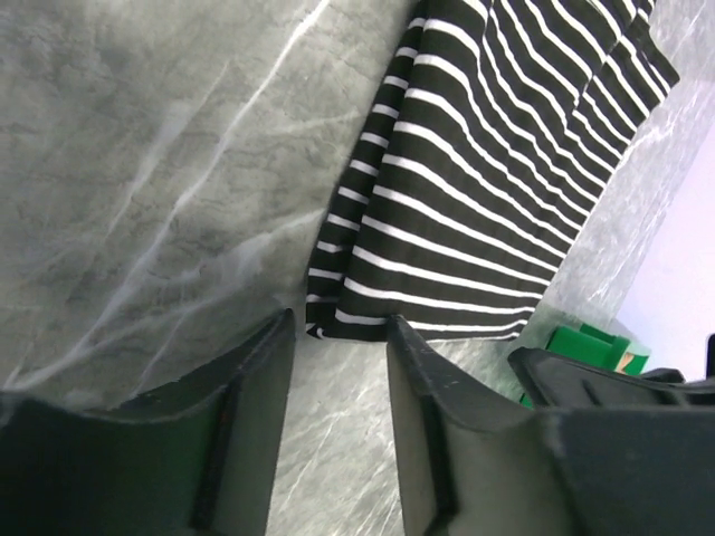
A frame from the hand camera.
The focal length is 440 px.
Quick one: the point at (308, 117) or the point at (206, 463), which is farther out from the camera?
(a) the point at (308, 117)
(b) the point at (206, 463)
a
Quick one: the point at (714, 247) or the point at (435, 30), which is farther out from the camera?
(a) the point at (714, 247)
(b) the point at (435, 30)
a
Quick one: the point at (419, 267) or the point at (124, 181), which is farther out from the camera?
(a) the point at (124, 181)
(b) the point at (419, 267)
b
Can you tell how far the point at (555, 313) is from the camera?
(a) 14.6 centimeters
(b) 40.6 centimeters
(c) 24.3 centimeters
b
What's the as-the-crow-flies distance from the point at (308, 117) to the point at (714, 247)?
(a) 125.9 centimeters
(b) 75.9 centimeters
(c) 208.7 centimeters
b
